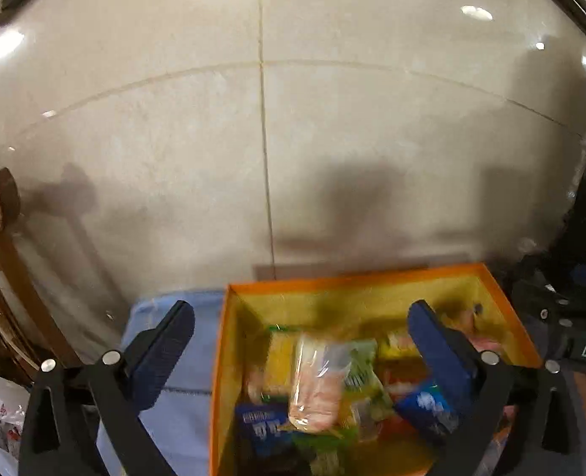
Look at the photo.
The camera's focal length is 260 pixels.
closer: point [137, 105] or point [330, 303] ... Point [137, 105]
the glossy beige tiled floor at [304, 143] → the light blue cloth at [177, 417] length ... 14 inches
the light blue cloth at [177, 417] depth from viewpoint ... 9 inches
farther of the glossy beige tiled floor at [304, 143] and point [250, 66] ... The glossy beige tiled floor at [304, 143]
range to point [205, 146] ... 10 inches
line length point [327, 217] to point [108, 167] ... 11 inches
measured distance point [205, 146] to point [330, 303] ... 9 inches
